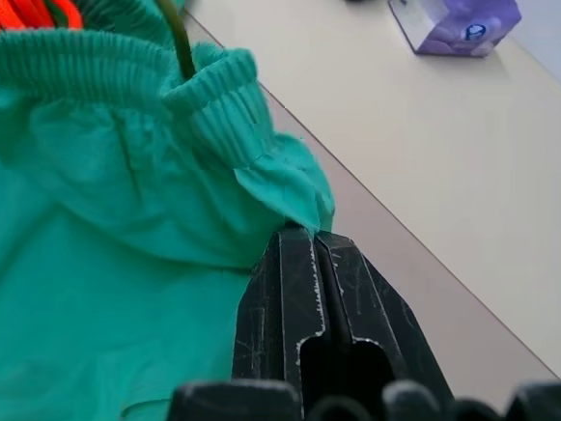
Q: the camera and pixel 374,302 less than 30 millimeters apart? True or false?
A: false
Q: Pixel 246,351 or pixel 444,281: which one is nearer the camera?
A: pixel 246,351
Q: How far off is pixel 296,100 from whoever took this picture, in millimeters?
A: 359 millimeters
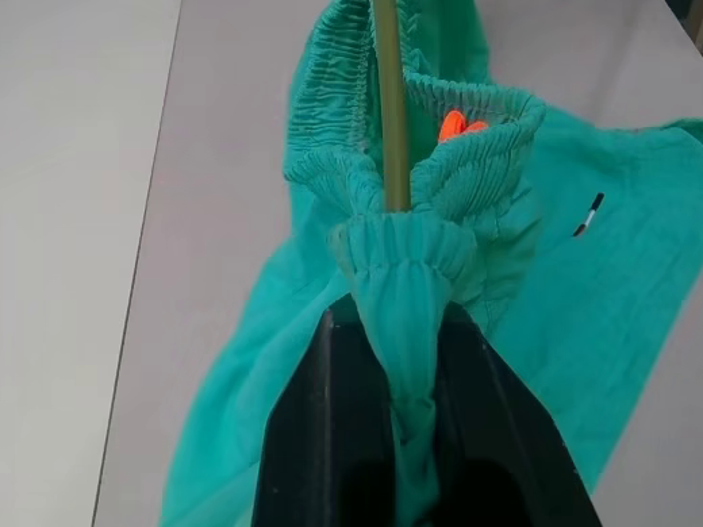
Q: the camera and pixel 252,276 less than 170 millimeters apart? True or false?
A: false
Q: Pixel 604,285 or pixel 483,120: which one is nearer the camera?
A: pixel 483,120
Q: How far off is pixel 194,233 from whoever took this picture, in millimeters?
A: 351 millimeters
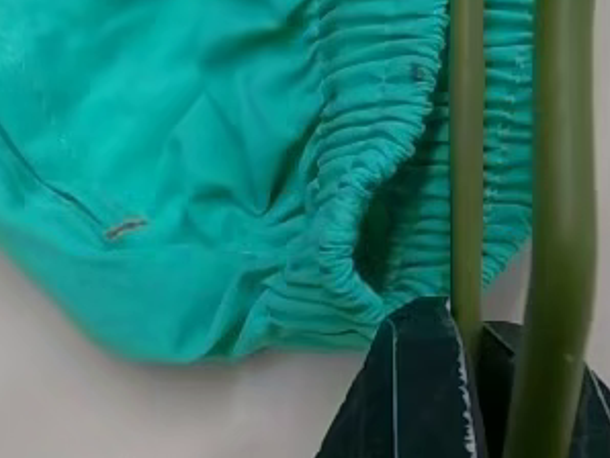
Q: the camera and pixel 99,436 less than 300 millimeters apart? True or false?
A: true
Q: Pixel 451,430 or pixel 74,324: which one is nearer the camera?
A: pixel 451,430
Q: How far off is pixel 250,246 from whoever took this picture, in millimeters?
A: 123 millimeters
